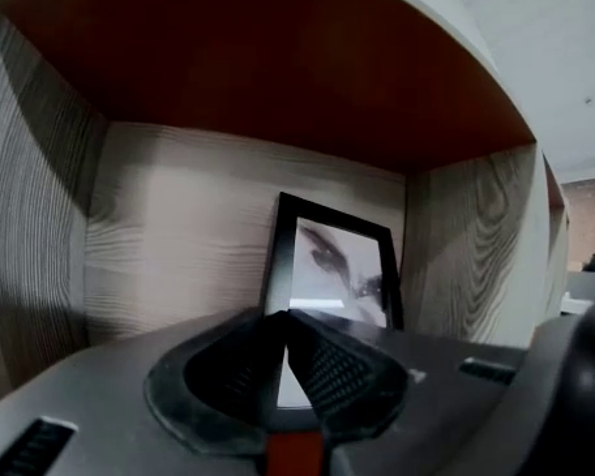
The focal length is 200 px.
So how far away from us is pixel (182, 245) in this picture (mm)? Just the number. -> 133
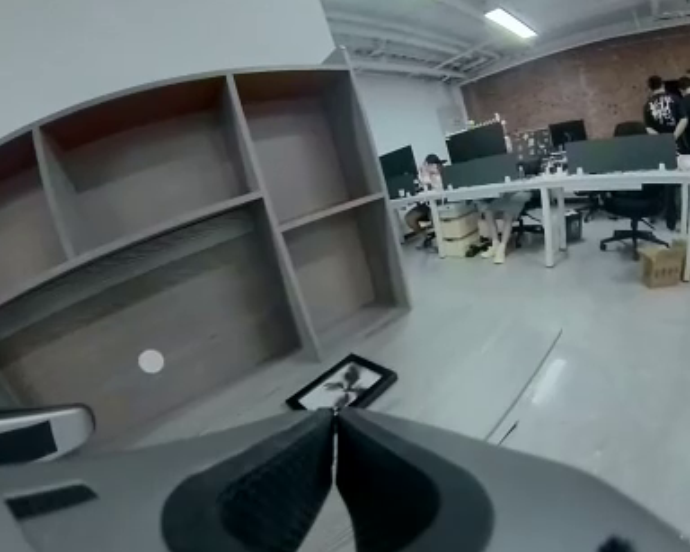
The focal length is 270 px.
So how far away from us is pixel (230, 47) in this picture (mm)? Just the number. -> 457
